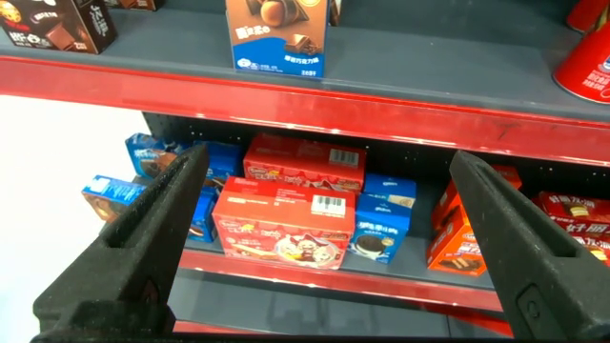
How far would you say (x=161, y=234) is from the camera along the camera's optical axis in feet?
0.28

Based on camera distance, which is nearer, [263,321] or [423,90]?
[423,90]

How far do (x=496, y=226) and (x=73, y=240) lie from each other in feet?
3.99

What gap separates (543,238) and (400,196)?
0.50 m

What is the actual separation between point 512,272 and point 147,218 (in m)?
0.11

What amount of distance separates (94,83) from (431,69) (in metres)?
0.36

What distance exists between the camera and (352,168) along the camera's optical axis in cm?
59.0

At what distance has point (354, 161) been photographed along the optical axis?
1.968 ft

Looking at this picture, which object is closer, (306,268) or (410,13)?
(410,13)

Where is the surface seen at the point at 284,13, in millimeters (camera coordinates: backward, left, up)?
(-262, 17, 135)

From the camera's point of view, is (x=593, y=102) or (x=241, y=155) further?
(x=241, y=155)

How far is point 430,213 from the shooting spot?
2.279 ft

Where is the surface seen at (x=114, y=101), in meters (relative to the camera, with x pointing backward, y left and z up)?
(-0.338, 0.207, 0.080)

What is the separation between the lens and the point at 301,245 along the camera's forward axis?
21.62 inches

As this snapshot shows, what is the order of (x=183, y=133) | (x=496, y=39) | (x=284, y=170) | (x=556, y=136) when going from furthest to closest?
(x=183, y=133)
(x=284, y=170)
(x=496, y=39)
(x=556, y=136)

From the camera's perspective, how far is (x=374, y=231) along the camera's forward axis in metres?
0.56

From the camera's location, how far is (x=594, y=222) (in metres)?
0.58

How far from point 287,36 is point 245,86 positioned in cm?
6.4

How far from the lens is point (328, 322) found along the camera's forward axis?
2.864 feet

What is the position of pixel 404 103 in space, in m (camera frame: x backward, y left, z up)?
(-0.298, -0.095, 0.068)

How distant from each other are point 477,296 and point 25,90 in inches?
30.73

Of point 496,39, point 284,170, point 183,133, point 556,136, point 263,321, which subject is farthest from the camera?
point 263,321

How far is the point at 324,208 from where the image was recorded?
529 mm
